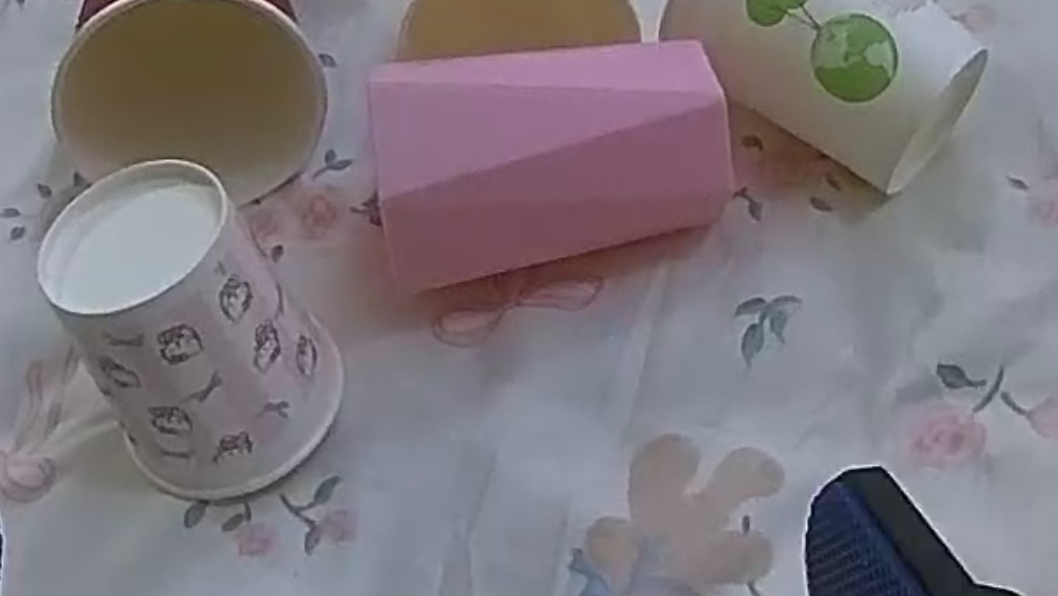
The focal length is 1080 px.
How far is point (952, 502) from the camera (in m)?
0.232
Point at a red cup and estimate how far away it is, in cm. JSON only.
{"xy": [186, 60], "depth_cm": 33.2}
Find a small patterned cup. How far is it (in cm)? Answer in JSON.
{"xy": [216, 377], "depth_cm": 26.6}
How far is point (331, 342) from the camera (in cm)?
31.4
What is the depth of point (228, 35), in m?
0.326
